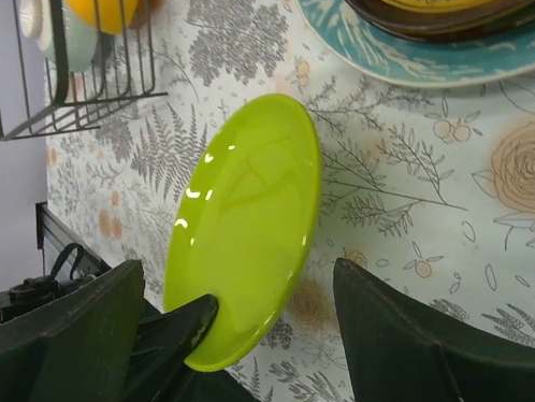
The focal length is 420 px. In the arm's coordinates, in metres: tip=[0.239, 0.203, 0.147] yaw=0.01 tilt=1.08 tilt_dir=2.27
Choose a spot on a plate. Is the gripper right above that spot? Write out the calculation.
Plate: at (246, 220)
Going straight down, the gripper lands at: (304, 254)
Offset right in the image ≈ -0.074 m
Offset up in the image ≈ 0.003 m
Image right, in the arm's axes = (cos(yaw), sin(yaw)) = (cos(0.01), sin(0.01)) = (1.000, 0.010)
Image up, in the arm's axes = (-sin(yaw), cos(yaw)) = (-0.010, 1.000)
Move = offset right * image right + offset up * image up = -0.074 * (1.000, 0.010) + 0.003 * (-0.010, 1.000) = (-0.074, 0.002) m
Goal = tip + move = (0.239, 0.203) + (-0.074, 0.002) = (0.165, 0.205) m
Distance to move = sqrt((-0.074)^2 + 0.002^2) = 0.074 m
Lined up (within 0.02 m)? 0.074 >= 0.02, so no
